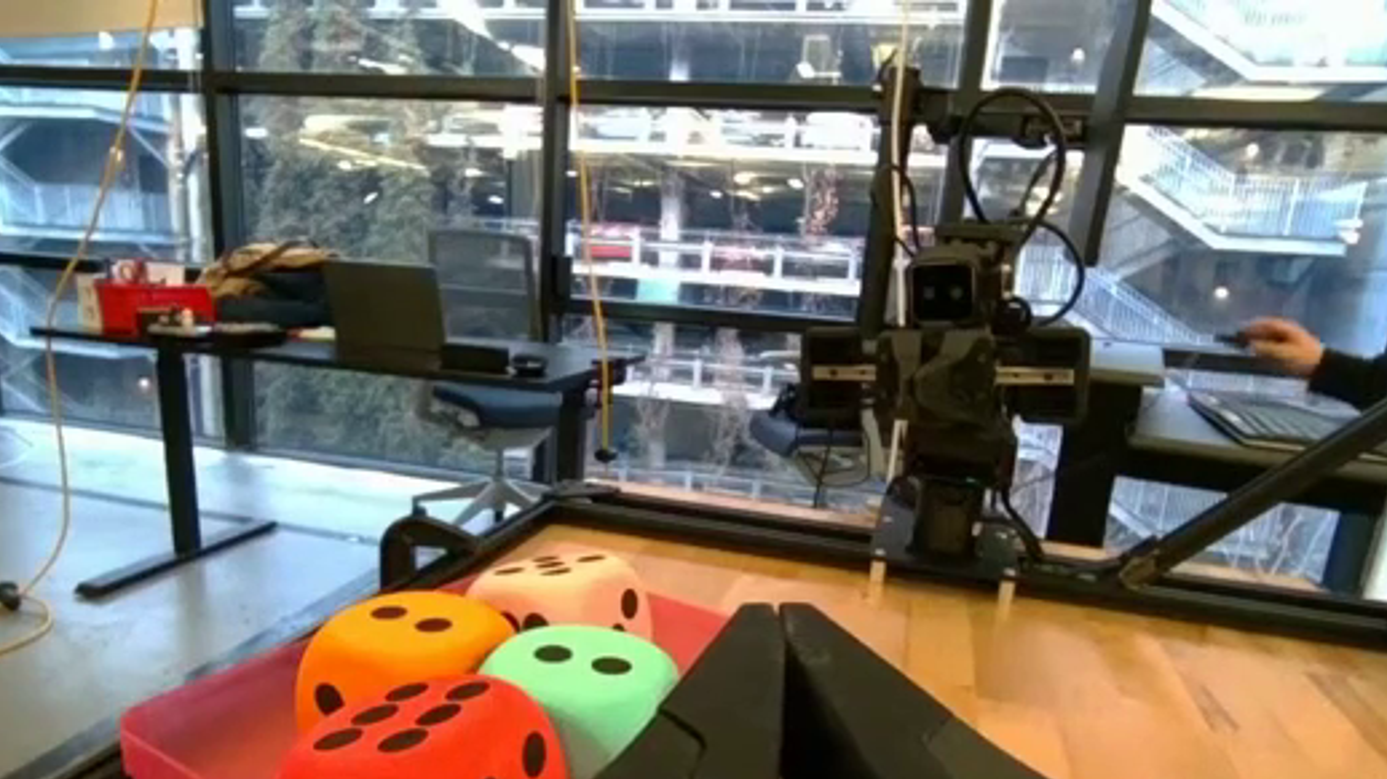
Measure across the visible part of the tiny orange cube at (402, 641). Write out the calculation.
True span: about 8.3 cm
Opposite edges: (298, 678), (493, 610)
Apparent span = sqrt((493 - 298)^2 + (678 - 610)^2) = 207 px
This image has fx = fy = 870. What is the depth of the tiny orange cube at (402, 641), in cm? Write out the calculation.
Distance from the camera = focal length * true span / apparent span = 870 * 8.3 / 207 = 34.9 cm
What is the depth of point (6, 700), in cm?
185.0
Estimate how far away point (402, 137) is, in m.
2.833
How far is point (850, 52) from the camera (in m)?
2.400
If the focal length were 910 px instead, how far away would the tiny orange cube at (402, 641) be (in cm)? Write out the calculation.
Distance from the camera = focal length * true span / apparent span = 910 * 8.3 / 207 = 36.5 cm
